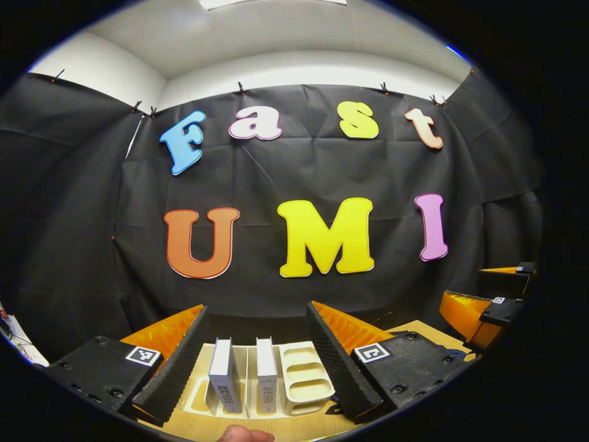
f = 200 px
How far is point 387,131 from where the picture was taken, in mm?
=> 644
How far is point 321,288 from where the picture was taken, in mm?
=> 615
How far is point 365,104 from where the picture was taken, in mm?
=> 655
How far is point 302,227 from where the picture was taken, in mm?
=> 622
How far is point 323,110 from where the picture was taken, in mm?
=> 667
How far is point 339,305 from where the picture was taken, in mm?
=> 615
